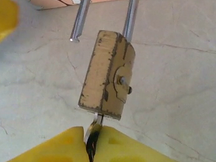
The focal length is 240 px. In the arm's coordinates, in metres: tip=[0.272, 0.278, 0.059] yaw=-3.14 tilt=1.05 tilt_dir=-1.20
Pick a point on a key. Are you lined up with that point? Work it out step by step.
Key: pixel (94, 126)
Going straight down, the gripper lands at: (139, 151)
Gap right in the image ≈ 0.006 m (as if seen from straight overhead; perspective puts the point's pixel left of the landing spot)
Gap up in the image ≈ 0.004 m
Image right, in the arm's axes = (cos(yaw), sin(yaw)) = (cos(-3.14), sin(-3.14)) = (-1.000, -0.002)
Image up, in the arm's axes = (-sin(yaw), cos(yaw)) = (0.002, -1.000)
Move = gap right * image right + gap up * image up = 0.006 * (-1.000, -0.002) + 0.004 * (0.002, -1.000) = (-0.006, -0.004) m
Goal = tip + move = (0.272, 0.278) + (-0.006, -0.004) = (0.266, 0.274) m
Length of the move = sqrt((-0.006)^2 + (-0.004)^2) = 0.007 m
Lined up (within 0.02 m)? 0.007 < 0.02, so yes
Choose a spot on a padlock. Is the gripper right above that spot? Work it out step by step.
Padlock: pixel (108, 75)
Going straight down, the gripper lands at: (139, 151)
Gap right in the image ≈ 0.016 m (as if seen from straight overhead; perspective puts the point's pixel left of the landing spot)
Gap up in the image ≈ 0.019 m
Image right, in the arm's axes = (cos(yaw), sin(yaw)) = (cos(-3.14), sin(-3.14)) = (-1.000, -0.002)
Image up, in the arm's axes = (-sin(yaw), cos(yaw)) = (0.002, -1.000)
Move = gap right * image right + gap up * image up = 0.016 * (-1.000, -0.002) + 0.019 * (0.002, -1.000) = (-0.016, -0.019) m
Goal = tip + move = (0.272, 0.278) + (-0.016, -0.019) = (0.256, 0.259) m
Length of the move = sqrt((-0.016)^2 + (-0.019)^2) = 0.025 m
Lined up (within 0.02 m)? 0.025 >= 0.02, so no
